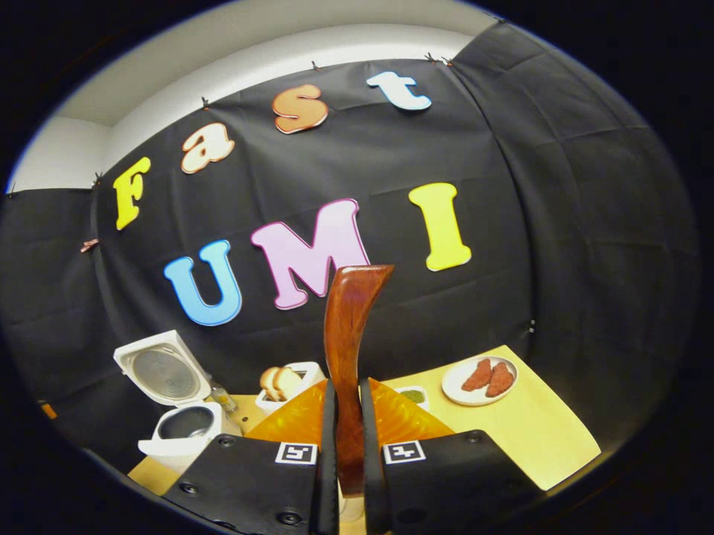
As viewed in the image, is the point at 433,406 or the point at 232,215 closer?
the point at 433,406

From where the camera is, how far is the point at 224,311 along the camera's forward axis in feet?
2.526

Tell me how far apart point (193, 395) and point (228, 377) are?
0.332 m

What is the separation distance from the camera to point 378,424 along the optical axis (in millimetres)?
83

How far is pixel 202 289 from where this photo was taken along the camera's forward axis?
760mm

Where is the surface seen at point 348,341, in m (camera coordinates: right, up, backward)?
(-0.004, -0.041, -0.113)

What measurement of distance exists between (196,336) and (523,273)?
4.316 ft

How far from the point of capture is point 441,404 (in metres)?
0.469

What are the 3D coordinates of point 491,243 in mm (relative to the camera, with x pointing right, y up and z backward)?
(465, 96, -725)

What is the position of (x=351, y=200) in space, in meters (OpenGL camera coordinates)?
(-0.016, 0.235, -0.718)

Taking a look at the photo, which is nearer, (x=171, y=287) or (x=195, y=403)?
(x=195, y=403)

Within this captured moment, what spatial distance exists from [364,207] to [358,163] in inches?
6.79

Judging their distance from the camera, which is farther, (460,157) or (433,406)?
(460,157)

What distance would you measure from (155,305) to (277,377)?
0.748m

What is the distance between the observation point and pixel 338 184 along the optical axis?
28.15 inches

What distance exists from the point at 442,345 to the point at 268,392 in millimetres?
586

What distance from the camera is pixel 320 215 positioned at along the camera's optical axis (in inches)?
28.46

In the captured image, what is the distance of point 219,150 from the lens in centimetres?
70.8

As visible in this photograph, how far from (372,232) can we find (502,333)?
0.645 m

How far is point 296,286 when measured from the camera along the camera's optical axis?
2.474 feet

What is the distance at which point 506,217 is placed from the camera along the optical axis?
71.9 centimetres
